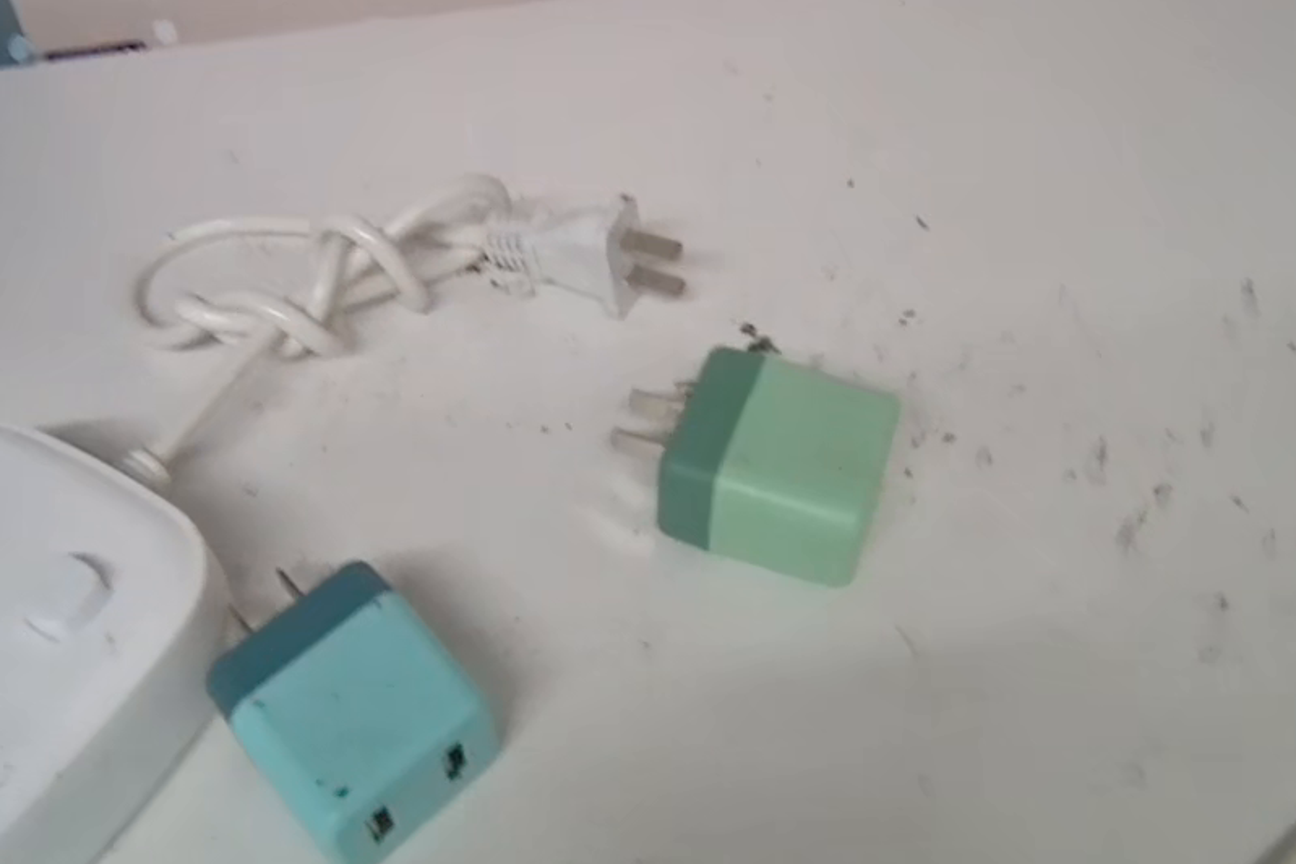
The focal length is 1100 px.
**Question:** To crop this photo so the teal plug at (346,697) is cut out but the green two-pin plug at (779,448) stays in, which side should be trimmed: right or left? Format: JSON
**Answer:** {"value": "left"}

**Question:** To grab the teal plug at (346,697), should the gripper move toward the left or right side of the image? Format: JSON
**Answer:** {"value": "left"}

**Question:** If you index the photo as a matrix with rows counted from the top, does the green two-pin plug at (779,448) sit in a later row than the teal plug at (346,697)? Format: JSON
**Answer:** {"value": "no"}

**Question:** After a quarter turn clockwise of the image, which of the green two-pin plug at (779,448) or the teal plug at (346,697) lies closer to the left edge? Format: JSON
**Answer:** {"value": "the teal plug"}

